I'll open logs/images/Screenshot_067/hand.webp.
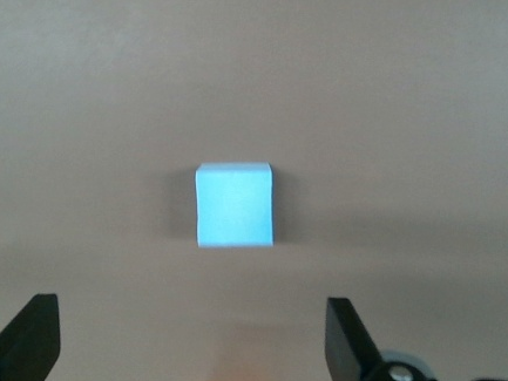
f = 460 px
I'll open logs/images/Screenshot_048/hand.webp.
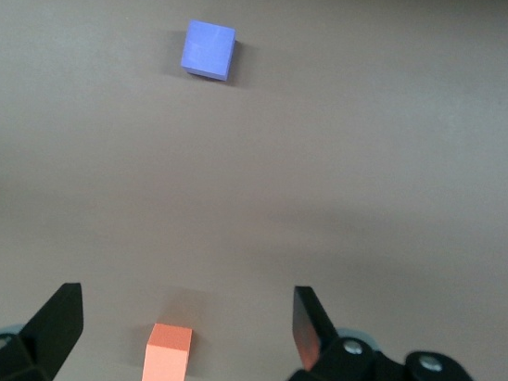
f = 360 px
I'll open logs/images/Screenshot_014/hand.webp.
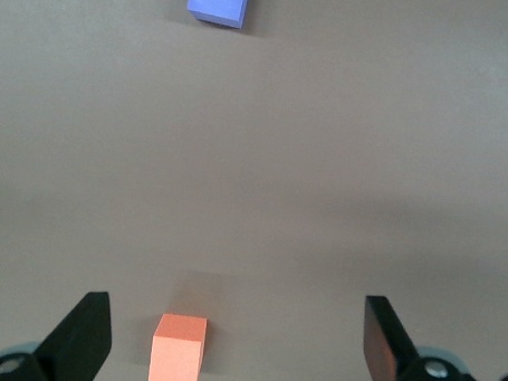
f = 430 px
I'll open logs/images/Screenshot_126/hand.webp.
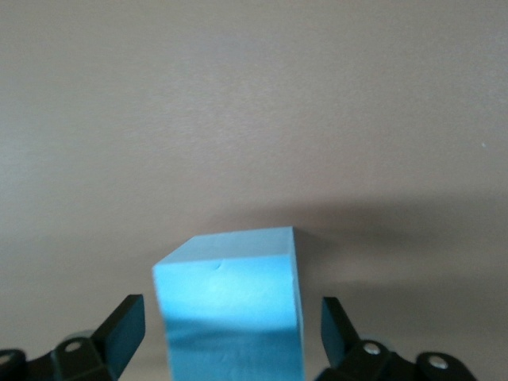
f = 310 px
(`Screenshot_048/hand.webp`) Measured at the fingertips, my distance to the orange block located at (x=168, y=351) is 0.411 m.
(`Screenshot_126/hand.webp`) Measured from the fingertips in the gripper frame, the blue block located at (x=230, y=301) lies 0.000 m left, 0.018 m up and 0.034 m back.
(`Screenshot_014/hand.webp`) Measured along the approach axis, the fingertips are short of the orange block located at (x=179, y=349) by 0.345 m.
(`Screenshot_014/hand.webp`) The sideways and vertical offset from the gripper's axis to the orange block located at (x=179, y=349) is 0.098 m left and 0.233 m down.
